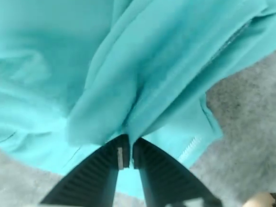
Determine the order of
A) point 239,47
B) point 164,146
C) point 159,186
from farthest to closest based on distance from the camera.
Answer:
point 164,146 → point 239,47 → point 159,186

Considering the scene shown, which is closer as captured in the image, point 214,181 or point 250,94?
point 250,94

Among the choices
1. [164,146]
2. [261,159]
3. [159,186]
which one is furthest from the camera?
[261,159]

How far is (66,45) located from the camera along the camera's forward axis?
0.469 ft

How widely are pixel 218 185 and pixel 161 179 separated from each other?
14.5 cm

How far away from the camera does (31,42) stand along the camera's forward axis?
13.6cm

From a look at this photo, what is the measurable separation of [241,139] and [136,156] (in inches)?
4.43

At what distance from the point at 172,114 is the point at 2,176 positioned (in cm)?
16.3

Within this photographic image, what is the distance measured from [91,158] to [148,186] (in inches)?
1.28

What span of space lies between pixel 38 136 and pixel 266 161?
200 millimetres

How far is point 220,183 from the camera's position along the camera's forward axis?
8.28 inches

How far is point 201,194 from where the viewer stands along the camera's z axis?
8.2 cm

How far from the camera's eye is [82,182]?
91 mm

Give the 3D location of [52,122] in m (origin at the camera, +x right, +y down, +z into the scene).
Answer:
(-0.057, 0.013, 0.146)

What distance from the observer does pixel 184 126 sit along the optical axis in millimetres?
155

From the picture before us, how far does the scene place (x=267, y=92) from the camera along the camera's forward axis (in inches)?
6.62

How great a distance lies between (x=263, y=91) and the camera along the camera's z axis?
16.8 cm

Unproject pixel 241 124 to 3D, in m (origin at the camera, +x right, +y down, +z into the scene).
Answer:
(0.087, 0.018, 0.180)

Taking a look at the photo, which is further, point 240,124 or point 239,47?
point 240,124

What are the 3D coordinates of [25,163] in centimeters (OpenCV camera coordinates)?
(-9.4, 5.0, 18.3)

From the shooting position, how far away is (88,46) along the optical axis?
0.147 meters

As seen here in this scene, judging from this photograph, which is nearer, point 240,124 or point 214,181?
point 240,124

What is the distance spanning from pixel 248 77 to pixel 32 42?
0.497ft
